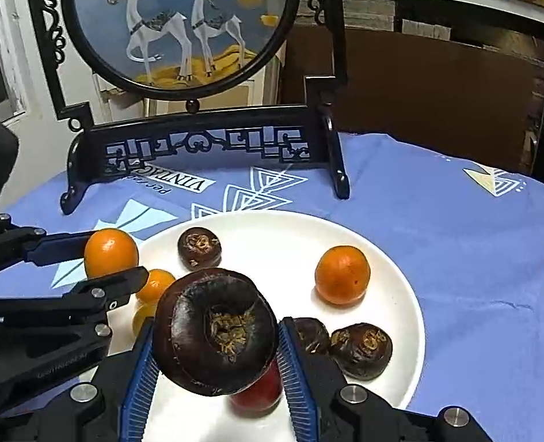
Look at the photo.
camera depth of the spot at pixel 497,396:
20.1 centimeters.
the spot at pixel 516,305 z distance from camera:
26.3 centimeters.
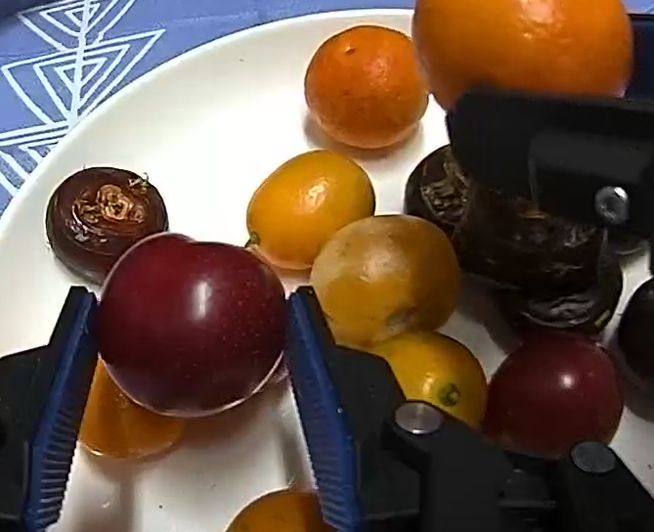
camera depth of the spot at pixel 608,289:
16.4 centimeters.
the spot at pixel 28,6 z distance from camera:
31.0 centimeters.
